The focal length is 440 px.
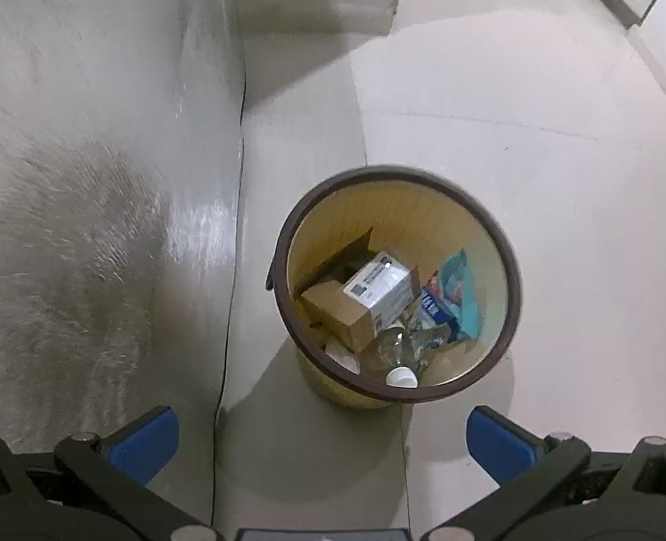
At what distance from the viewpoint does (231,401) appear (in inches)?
23.45

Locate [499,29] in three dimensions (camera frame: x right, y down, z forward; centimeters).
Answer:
(49.7, -73.3, 110.0)

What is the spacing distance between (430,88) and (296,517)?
2.938 ft

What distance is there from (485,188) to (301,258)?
505 mm

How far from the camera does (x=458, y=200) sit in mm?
467

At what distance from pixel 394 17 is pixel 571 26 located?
72.7cm

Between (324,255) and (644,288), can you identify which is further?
(644,288)

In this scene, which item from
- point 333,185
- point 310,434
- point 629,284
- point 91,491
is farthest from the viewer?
point 629,284

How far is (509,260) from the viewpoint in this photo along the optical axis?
435mm

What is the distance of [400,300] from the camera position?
0.517 m

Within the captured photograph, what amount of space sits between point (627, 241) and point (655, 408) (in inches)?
14.45

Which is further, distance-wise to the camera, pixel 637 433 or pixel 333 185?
pixel 637 433

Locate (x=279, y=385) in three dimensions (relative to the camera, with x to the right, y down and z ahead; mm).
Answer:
(-78, 166, 614)

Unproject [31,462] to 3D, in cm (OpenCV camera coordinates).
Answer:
(-7.1, 4.3, 7.7)

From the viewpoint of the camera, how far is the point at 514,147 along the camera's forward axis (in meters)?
0.875

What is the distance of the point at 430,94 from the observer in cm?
91.4

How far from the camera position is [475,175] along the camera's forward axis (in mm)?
823

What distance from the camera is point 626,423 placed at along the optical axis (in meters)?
0.632

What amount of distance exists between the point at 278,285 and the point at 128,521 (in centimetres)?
33.6

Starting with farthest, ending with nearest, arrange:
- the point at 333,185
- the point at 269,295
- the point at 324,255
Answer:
the point at 269,295 > the point at 324,255 > the point at 333,185

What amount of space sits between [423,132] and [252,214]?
393 millimetres

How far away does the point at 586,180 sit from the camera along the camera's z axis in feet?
2.846

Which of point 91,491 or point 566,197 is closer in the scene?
point 91,491
